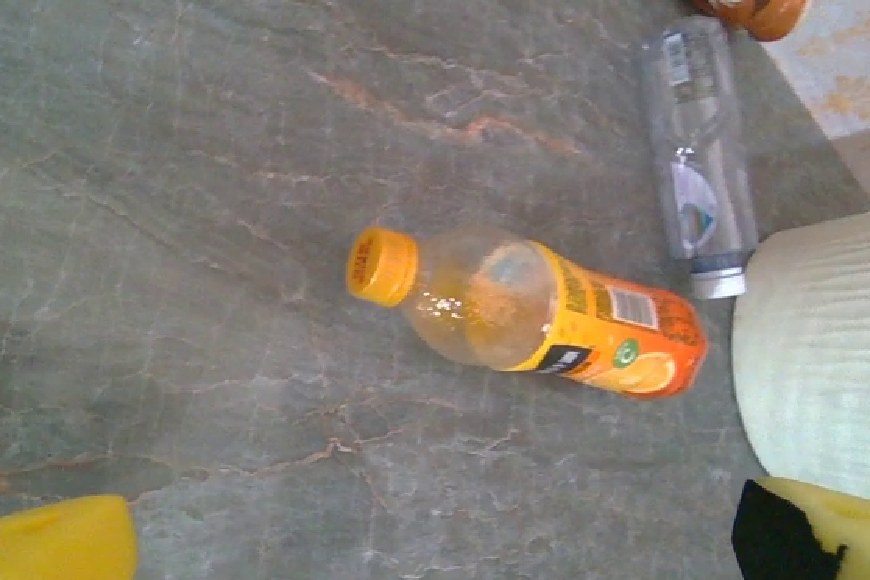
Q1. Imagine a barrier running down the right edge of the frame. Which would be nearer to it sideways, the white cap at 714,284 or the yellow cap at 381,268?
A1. The white cap

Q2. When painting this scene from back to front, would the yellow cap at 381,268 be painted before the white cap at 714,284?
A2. No

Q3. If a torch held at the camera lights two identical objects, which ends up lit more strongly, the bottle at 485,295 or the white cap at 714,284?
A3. The bottle

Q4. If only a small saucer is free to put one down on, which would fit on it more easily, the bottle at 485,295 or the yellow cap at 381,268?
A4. The yellow cap

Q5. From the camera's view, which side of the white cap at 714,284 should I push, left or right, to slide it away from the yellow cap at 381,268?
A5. Left

